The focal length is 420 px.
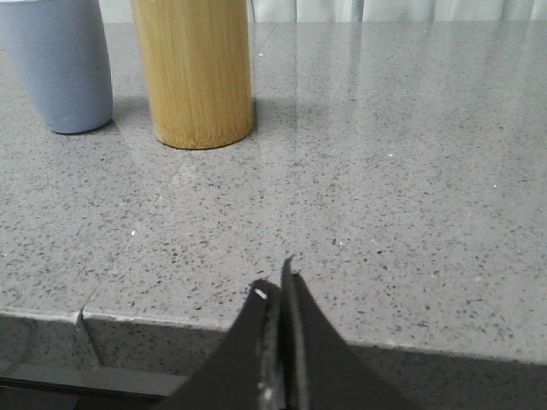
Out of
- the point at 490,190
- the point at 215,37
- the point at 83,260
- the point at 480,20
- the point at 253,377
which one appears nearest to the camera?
the point at 253,377

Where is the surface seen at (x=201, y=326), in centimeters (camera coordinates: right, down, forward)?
(-3.0, 5.6, 18.0)

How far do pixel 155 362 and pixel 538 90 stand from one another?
408 mm

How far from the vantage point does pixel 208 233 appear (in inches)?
9.18

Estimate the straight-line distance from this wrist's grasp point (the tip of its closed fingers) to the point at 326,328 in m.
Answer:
0.033

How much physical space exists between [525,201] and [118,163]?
0.877ft

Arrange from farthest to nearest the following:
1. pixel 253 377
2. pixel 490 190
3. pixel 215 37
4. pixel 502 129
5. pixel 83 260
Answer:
pixel 502 129
pixel 215 37
pixel 490 190
pixel 83 260
pixel 253 377

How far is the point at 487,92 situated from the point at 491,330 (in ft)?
0.975

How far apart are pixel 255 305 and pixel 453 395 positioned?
124 mm

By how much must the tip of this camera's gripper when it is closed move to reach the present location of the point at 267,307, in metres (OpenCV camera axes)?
(-0.004, -0.007, -0.022)

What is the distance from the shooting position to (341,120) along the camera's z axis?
0.359m

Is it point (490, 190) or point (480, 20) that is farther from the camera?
point (480, 20)

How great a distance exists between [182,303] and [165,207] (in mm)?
81

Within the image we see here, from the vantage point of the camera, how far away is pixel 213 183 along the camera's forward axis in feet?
0.915

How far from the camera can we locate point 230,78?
0.988ft

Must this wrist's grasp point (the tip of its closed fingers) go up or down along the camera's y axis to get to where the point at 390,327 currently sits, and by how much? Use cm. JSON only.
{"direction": "down", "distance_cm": 2.3}

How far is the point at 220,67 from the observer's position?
0.292 meters

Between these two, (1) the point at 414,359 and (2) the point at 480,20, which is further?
(2) the point at 480,20

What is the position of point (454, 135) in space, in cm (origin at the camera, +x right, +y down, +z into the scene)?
(14.1, -4.6, 32.5)

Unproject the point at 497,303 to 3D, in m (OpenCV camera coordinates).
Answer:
(0.098, 0.047, 0.184)

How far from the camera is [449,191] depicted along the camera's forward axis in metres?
0.260

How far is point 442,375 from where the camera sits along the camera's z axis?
0.557 feet

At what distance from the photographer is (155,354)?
191 mm

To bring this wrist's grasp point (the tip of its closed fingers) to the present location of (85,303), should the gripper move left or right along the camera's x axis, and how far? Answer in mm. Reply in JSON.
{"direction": "left", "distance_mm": 87}

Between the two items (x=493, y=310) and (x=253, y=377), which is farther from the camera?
(x=493, y=310)

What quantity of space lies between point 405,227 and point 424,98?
0.207 metres

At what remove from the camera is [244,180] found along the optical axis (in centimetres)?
28.0
